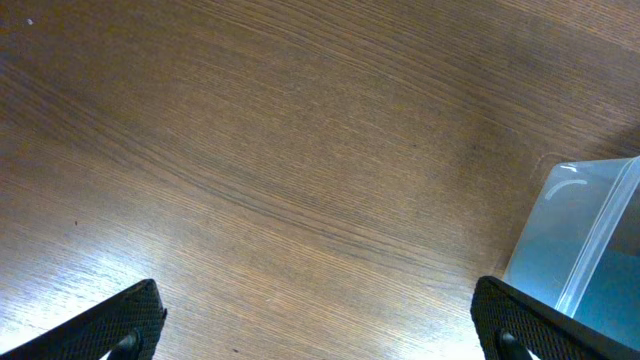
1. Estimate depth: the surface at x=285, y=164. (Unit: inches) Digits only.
12.5
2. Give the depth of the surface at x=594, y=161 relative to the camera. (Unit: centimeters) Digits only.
28.1
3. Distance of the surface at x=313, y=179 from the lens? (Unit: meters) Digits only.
0.317
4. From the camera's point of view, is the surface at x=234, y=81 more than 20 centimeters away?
Yes.
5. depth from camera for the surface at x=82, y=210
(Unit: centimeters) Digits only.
32.8
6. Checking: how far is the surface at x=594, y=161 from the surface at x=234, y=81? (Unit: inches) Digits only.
13.2
